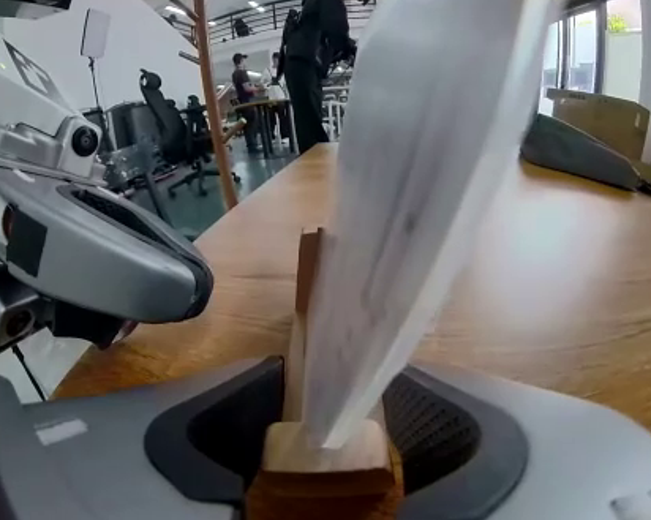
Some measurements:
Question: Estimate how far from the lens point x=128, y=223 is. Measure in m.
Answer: approximately 0.110 m

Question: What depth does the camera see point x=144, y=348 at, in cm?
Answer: approximately 13.0 cm

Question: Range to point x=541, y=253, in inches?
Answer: approximately 6.8 in

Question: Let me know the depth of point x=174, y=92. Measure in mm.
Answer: approximately 2974 mm

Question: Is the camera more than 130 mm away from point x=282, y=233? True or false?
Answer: true

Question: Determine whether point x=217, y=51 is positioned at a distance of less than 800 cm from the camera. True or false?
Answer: true

